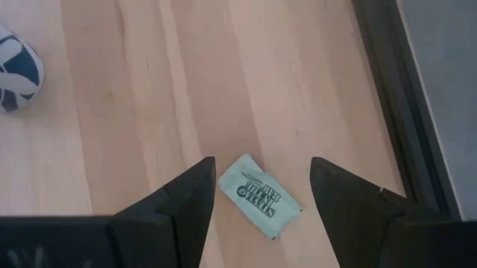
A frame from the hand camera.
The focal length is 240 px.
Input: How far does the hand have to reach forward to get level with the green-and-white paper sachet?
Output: Approximately 6.1 cm.
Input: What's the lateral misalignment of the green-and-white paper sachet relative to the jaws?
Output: Left 0.1 cm.
